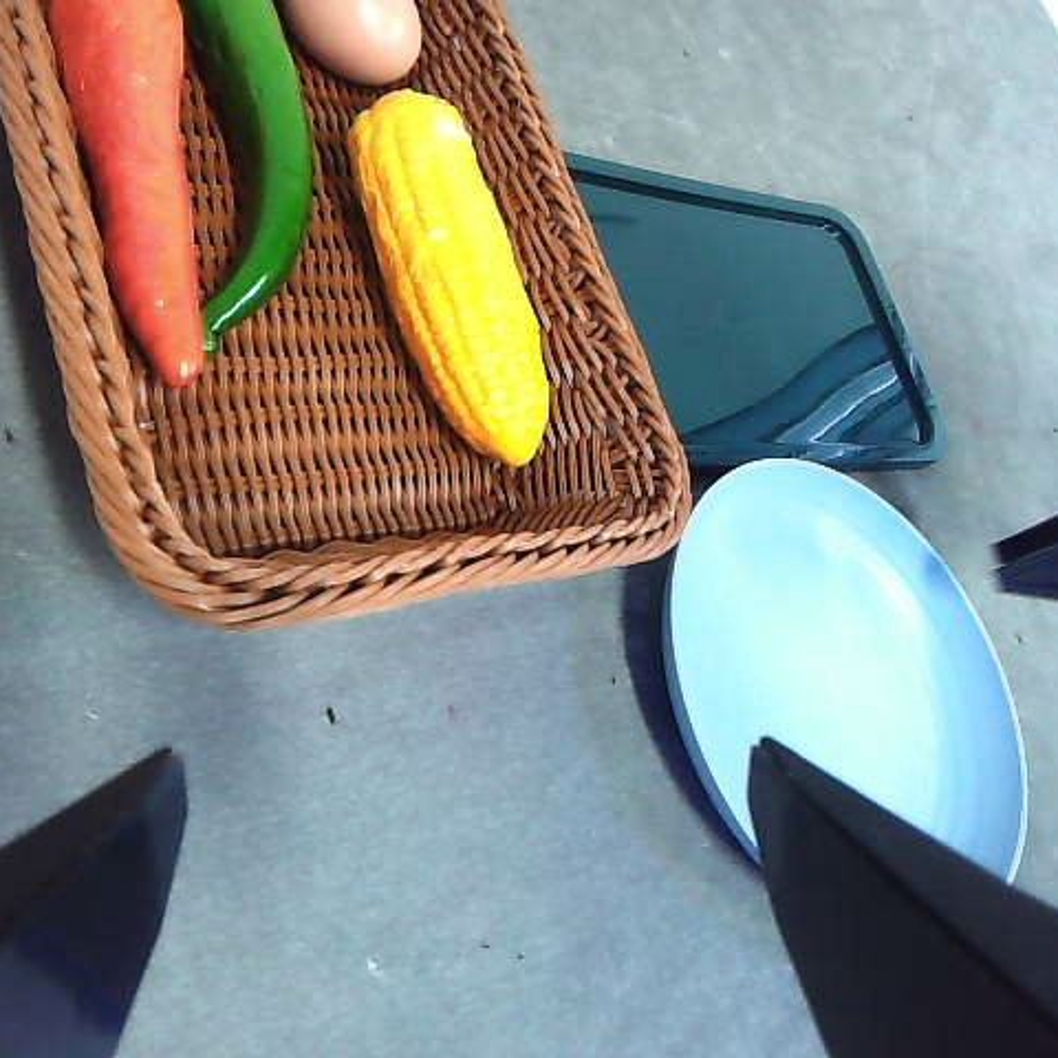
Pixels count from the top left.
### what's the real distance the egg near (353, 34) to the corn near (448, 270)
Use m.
~0.115 m

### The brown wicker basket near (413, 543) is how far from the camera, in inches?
~11.6 in

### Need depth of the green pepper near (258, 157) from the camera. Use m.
~0.342 m

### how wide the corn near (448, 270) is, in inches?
~1.8 in

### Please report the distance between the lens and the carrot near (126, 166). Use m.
~0.302 m

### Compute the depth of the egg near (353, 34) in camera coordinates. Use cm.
~38.3 cm

